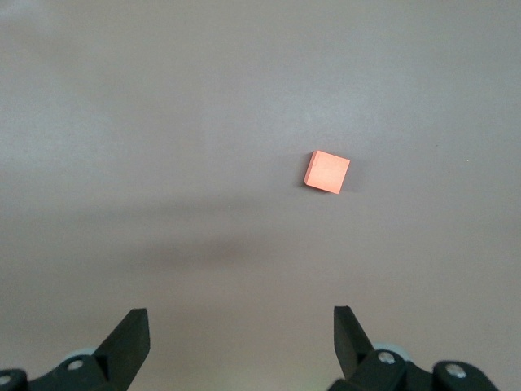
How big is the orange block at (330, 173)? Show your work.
True span ≈ 6.7 cm
Edge pixels: (308, 166), (344, 177)
Apparent span = √((344 − 308)² + (177 − 166)²) = 38 px
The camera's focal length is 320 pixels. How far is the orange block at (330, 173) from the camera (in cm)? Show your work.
Distance from the camera = focal length × true span ÷ apparent span = 320 × 6.7 ÷ 38 = 56.4 cm
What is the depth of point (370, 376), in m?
0.10
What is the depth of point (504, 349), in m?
0.64
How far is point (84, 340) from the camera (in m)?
0.68
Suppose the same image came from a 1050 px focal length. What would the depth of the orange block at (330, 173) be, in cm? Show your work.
Distance from the camera = focal length × true span ÷ apparent span = 1050 × 6.7 ÷ 38 = 185.1 cm
